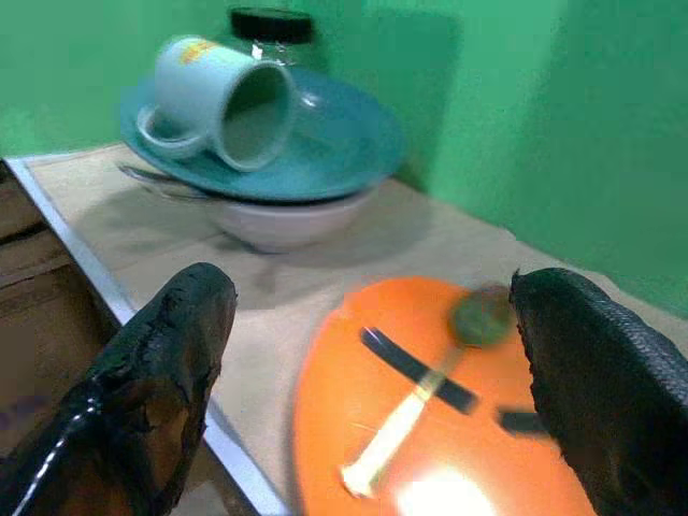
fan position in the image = not in frame
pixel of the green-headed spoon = x=479, y=316
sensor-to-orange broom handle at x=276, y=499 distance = not in the image
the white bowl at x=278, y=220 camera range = 10.5 in
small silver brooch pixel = not in frame
